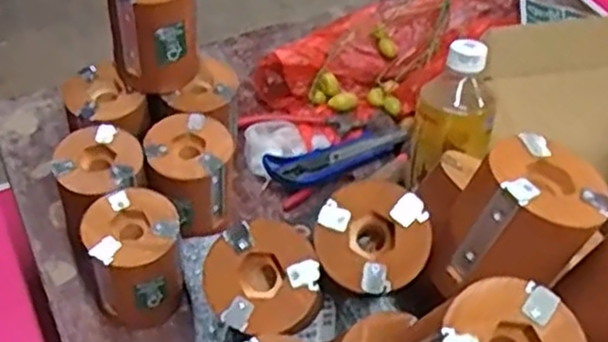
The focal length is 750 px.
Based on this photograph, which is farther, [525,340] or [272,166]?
[272,166]

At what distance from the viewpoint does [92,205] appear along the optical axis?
0.60 metres

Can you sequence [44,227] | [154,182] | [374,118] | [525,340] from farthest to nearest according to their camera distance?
[374,118], [44,227], [154,182], [525,340]

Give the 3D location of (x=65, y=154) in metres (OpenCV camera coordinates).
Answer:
(-0.212, -0.015, 0.645)

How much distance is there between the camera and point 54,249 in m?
0.68

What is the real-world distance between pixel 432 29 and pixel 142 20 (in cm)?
33.8

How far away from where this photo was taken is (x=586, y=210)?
478mm

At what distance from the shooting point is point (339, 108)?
81.6 cm

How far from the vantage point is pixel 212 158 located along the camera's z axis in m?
0.65

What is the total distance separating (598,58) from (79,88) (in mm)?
500

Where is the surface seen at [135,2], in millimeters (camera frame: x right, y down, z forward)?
(-145, -144, 631)

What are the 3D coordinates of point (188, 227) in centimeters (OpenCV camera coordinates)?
(-10.6, 5.1, 67.3)

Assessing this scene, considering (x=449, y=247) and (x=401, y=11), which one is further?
(x=401, y=11)

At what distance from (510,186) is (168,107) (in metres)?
0.35

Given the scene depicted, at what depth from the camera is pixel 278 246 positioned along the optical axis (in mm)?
514

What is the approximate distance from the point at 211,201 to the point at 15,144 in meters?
0.26

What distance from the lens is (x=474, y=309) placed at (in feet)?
1.34

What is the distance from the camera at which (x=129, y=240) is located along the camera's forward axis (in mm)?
594

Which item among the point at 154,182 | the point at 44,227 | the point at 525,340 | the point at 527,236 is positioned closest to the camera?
the point at 525,340

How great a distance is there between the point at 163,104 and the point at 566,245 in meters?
0.38

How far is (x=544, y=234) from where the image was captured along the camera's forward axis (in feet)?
1.55

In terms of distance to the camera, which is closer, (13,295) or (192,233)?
(192,233)

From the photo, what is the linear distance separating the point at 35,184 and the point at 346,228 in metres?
0.37
